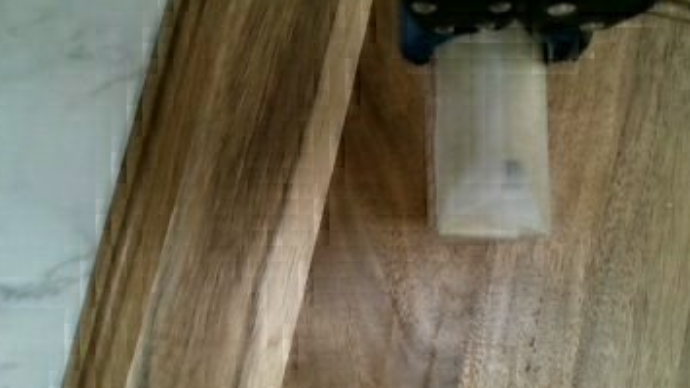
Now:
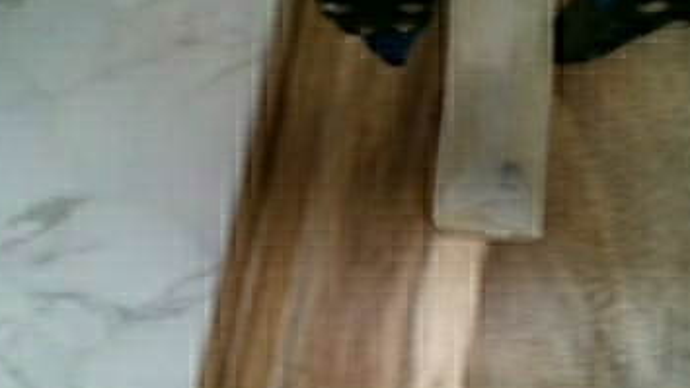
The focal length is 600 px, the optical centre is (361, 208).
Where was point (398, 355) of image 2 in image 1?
[244, 322]
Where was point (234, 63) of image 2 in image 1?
[115, 79]
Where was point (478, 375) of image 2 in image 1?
[305, 335]
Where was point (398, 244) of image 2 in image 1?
[247, 234]
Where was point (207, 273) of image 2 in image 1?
[83, 258]
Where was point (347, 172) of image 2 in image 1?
[208, 175]
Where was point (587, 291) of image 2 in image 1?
[387, 270]
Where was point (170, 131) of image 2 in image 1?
[55, 134]
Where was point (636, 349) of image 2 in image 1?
[420, 313]
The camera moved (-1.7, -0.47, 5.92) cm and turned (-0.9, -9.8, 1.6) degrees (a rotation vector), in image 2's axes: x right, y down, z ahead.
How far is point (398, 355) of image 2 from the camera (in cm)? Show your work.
Same point in image 1: (244, 322)
Lens distortion: small
Corrected for the turn = (244, 322) rotated by (0.9, 9.8, -1.6) degrees = (351, 312)
Disparity in x = 351 - 398 = -47 px
Pixels from centre = 351 - 361 = -10 px
Depth = (focal length × move right - pixels from centre × move ahead) / disparity = (600 × (-1.7) - (-10) × 5.92) / (-47) = (-1020 - (-59.2)) / (-47) = -960.8 / (-47) = 20.4 cm
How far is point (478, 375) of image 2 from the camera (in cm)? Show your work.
Same point in image 1: (305, 335)
Lens distortion: small
Corrected for the turn = (305, 335) rotated by (0.9, 9.8, -1.6) degrees = (411, 325)
Disparity in x = 411 - 478 = -67 px
Pixels from centre = 411 - 361 = 50 px
Depth = (focal length × move right - pixels from centre × move ahead) / disparity = (600 × (-1.7) - 50 × 5.92) / (-67) = (-1020 - 296) / (-67) = -1316 / (-67) = 19.6 cm
